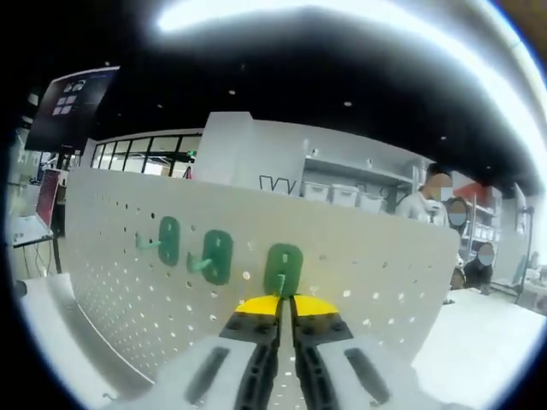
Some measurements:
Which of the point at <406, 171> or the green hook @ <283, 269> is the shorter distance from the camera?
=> The green hook @ <283, 269>.
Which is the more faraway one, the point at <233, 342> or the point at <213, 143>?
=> The point at <213, 143>.
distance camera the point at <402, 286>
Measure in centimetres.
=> 12 cm.
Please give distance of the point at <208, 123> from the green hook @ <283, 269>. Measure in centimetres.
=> 326 cm.
